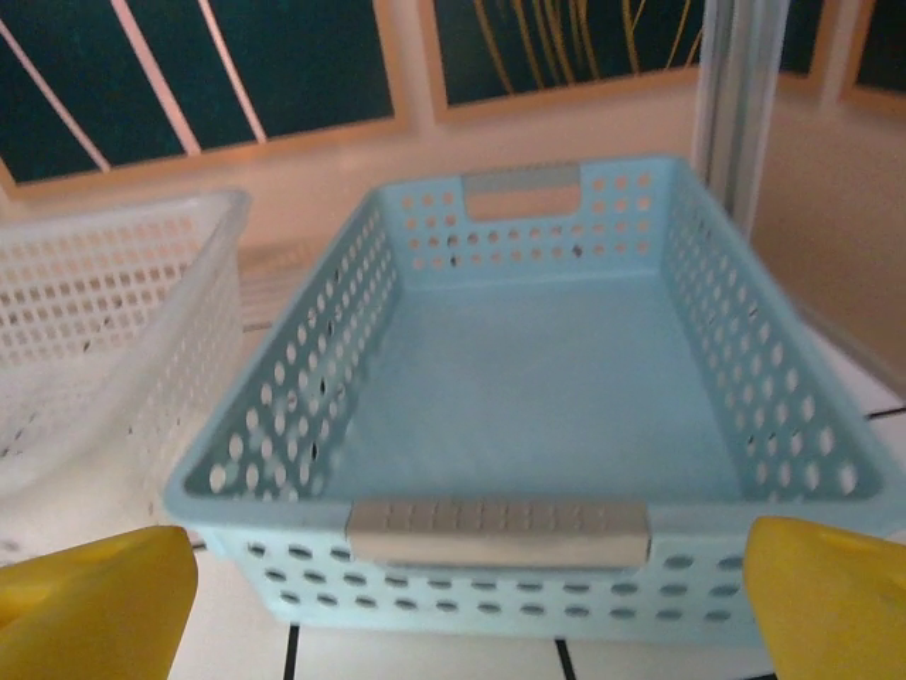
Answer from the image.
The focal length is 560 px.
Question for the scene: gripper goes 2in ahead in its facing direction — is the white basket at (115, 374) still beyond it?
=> yep
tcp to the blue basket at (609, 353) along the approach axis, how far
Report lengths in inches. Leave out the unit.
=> 8.7
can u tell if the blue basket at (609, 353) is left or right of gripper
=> right
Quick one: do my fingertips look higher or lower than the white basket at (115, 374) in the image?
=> lower
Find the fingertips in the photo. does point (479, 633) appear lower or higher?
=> lower
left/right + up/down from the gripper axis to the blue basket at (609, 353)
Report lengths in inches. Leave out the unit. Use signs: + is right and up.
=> (3.5, -3.0)
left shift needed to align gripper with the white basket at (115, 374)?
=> yep
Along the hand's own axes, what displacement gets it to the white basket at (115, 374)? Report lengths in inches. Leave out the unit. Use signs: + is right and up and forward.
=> (-4.7, -0.9, 3.9)
